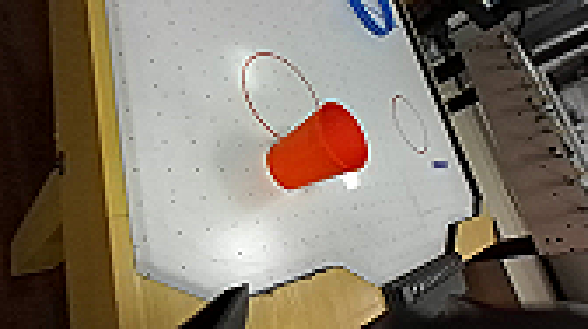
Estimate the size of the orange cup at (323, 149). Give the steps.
Actual size ≈ 10.0 cm
Endpoints: (278, 184), (356, 125)
Apparent size = sqrt((356 - 278)^2 + (184 - 125)^2) = 98 px
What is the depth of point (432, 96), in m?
0.77
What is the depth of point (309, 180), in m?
0.31
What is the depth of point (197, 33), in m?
0.33
